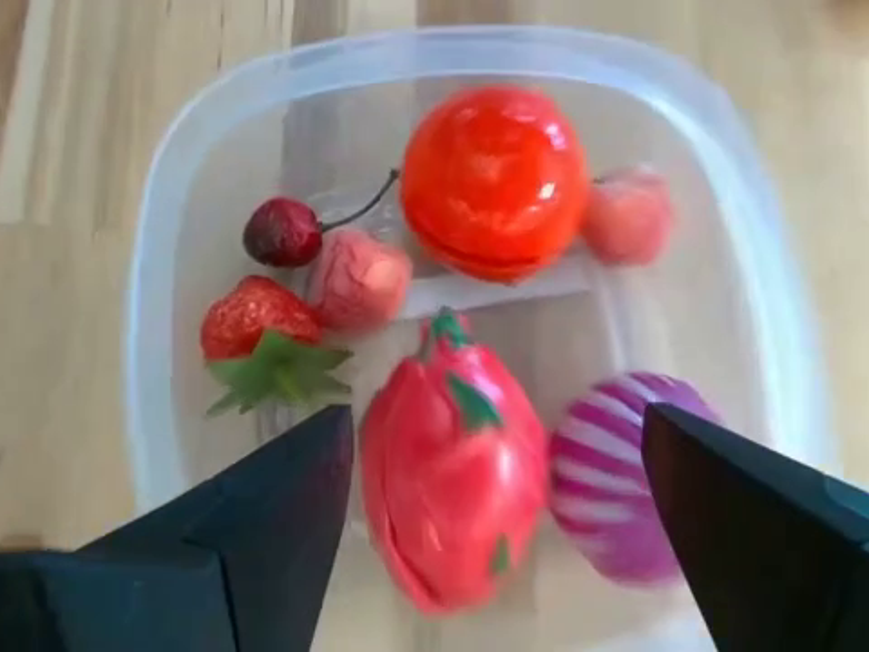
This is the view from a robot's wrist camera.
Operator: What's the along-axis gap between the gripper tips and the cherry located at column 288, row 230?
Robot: 0.070 meters
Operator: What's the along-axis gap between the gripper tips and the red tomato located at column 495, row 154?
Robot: 0.062 meters
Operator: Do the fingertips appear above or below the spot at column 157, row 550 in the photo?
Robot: above
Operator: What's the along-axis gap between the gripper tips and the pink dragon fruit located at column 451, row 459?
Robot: 0.014 meters
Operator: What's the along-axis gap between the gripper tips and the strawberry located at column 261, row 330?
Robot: 0.049 meters
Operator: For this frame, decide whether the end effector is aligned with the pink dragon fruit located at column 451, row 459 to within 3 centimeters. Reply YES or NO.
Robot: YES
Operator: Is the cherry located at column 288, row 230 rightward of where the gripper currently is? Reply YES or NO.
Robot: NO
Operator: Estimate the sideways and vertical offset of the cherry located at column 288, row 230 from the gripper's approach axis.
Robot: left 0.056 meters and up 0.023 meters
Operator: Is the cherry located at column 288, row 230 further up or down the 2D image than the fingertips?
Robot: up
